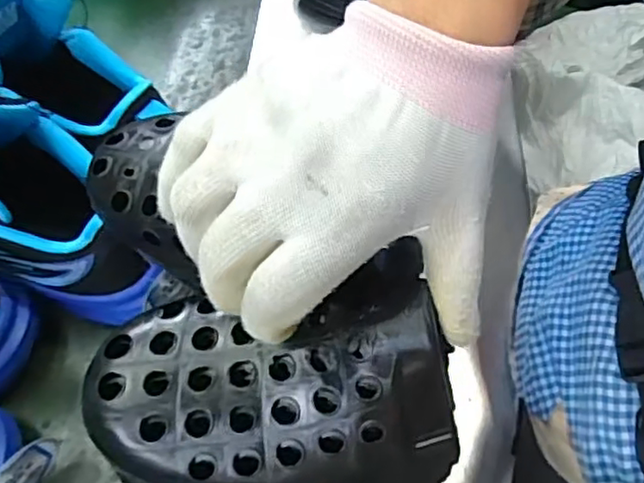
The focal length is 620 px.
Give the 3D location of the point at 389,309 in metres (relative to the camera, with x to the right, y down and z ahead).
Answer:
(0.028, 0.024, 0.243)

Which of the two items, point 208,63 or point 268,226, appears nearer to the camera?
point 268,226

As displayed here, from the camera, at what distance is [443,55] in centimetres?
19.4

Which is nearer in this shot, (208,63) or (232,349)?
(232,349)

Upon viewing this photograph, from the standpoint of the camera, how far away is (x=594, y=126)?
71.5 centimetres

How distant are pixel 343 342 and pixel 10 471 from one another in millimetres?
237

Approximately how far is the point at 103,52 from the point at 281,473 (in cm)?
33.8

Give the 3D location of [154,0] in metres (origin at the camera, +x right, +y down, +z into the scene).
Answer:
(-0.171, -0.254, 0.647)

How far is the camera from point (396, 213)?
0.206m

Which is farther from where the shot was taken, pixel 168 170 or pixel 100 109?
pixel 100 109

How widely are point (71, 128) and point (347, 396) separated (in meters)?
0.290

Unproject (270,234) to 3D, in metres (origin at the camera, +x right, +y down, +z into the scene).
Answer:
(-0.015, -0.004, 0.212)

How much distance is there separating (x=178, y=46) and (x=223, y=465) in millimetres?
449

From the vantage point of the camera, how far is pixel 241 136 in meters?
0.214

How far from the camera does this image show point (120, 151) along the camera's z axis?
0.304 m

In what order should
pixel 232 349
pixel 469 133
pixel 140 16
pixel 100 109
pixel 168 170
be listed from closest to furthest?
1. pixel 469 133
2. pixel 168 170
3. pixel 232 349
4. pixel 100 109
5. pixel 140 16

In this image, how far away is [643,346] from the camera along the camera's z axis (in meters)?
0.264

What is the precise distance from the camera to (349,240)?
0.673 feet

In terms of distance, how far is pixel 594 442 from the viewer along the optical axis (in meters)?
0.281

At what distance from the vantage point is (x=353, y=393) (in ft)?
0.806

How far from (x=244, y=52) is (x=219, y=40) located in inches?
1.20

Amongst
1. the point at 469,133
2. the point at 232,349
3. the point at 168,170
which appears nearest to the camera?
the point at 469,133
